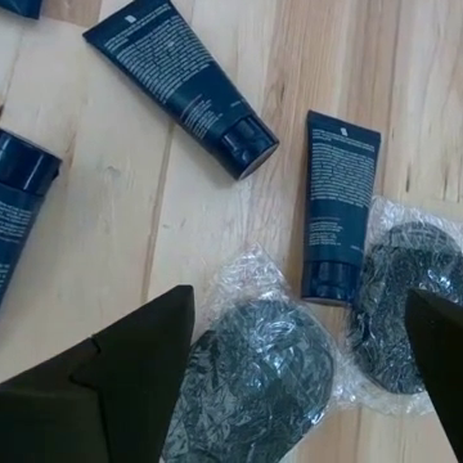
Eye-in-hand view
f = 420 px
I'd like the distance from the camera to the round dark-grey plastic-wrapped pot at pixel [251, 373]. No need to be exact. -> 20 cm.
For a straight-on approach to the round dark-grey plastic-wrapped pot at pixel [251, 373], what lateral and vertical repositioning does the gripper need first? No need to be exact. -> 2 cm to the left, 8 cm down.
